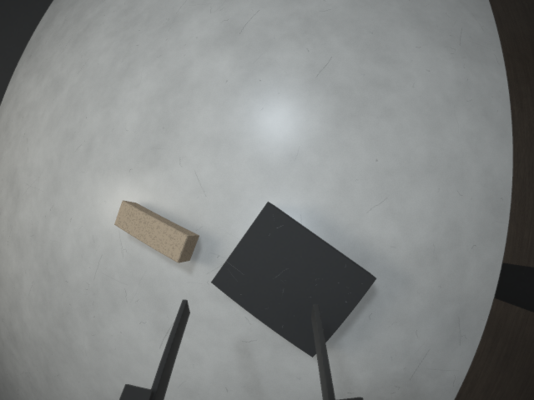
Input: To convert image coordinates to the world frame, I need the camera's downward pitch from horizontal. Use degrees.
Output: about 77°
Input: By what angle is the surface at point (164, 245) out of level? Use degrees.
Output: about 0°
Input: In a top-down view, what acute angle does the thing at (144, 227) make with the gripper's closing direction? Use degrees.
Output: about 22°
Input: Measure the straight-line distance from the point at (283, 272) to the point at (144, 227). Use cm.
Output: about 12.9 cm
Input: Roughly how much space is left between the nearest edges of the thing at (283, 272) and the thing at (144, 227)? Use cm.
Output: about 3.5 cm
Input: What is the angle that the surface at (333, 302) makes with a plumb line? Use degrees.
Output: about 90°
